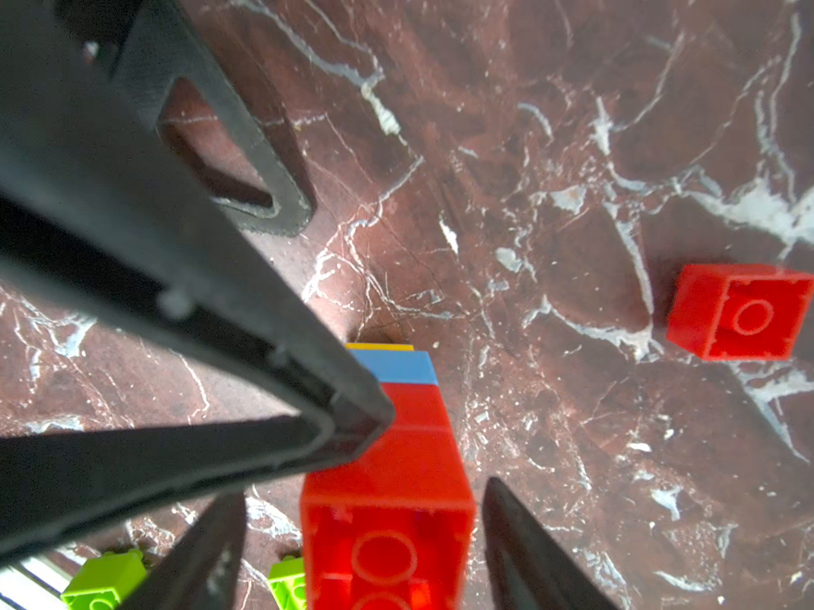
Compared with the jaws, the loose red brick near (742,314) is off to the right.
The top red brick near (385,501) sits 3.5 centimeters from the gripper's fingertips.
Measured from the camera, the loose red brick near (742,314) is 13.1 centimeters away.
